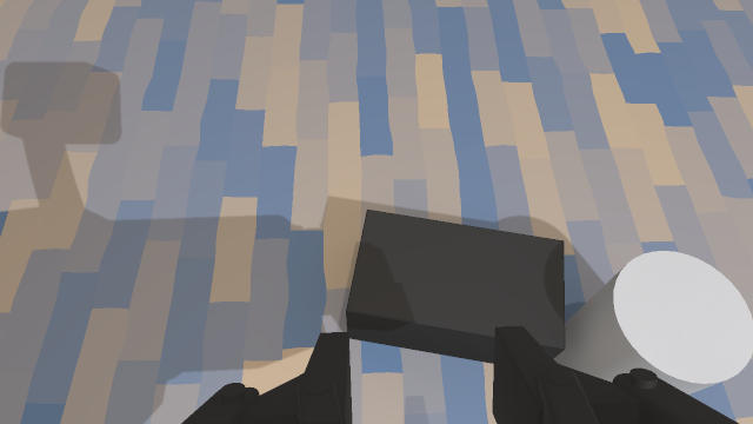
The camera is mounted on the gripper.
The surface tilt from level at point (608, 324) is 90°.
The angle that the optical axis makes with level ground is 60°.
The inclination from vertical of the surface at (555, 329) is 90°.
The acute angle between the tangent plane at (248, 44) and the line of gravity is 90°.
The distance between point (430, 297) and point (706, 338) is 3.5 in.
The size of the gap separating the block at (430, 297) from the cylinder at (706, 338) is 0.3 in.
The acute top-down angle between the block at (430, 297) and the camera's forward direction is 83°.
